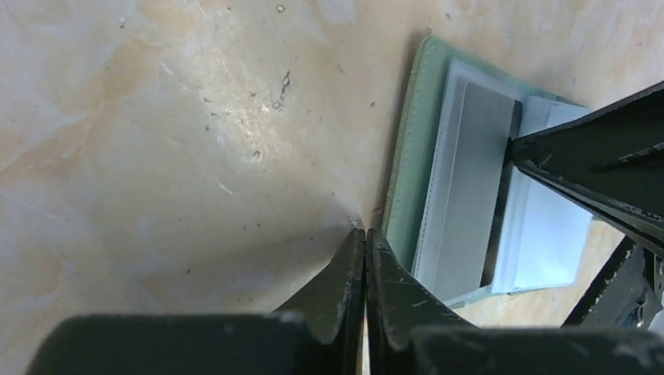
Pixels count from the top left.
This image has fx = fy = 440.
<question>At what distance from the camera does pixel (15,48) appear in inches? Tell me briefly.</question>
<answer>Its depth is about 3.5in.</answer>
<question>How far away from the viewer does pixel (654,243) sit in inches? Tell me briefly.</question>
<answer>Maybe 5.9in.</answer>
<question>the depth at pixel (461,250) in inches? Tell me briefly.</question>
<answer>Approximately 7.2in.</answer>
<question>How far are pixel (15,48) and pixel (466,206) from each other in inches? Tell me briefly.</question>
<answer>Somewhere around 6.0in.</answer>
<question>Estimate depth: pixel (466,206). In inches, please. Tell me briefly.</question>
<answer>It's 7.1in away.</answer>
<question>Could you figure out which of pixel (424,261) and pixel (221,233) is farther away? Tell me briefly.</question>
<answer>Pixel (424,261) is more distant.</answer>
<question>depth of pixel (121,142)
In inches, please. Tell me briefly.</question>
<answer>Somewhere near 4.1in.</answer>
